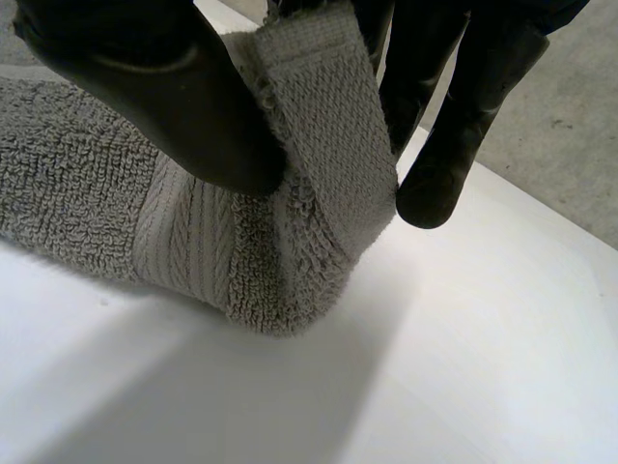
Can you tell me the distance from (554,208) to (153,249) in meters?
0.62

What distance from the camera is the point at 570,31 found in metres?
0.52

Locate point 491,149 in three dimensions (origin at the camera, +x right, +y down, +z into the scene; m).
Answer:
(0.299, -0.128, 0.608)

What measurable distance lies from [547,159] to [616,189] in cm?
10.0

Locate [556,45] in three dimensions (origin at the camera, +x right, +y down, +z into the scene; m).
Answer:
(0.351, -0.256, 0.527)

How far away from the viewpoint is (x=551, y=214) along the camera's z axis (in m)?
0.57

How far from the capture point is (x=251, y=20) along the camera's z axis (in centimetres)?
73.1

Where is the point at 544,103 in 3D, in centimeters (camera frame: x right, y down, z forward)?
(35.1, -18.4, 55.5)

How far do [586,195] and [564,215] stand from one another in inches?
1.57

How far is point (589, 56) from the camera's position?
0.51 metres

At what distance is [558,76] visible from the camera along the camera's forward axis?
53.7 centimetres

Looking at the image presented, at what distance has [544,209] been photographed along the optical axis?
0.57m

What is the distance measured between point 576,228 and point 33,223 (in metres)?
0.66

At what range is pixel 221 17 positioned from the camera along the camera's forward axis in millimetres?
641

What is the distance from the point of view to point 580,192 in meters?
0.57

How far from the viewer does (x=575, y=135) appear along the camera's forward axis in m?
0.55
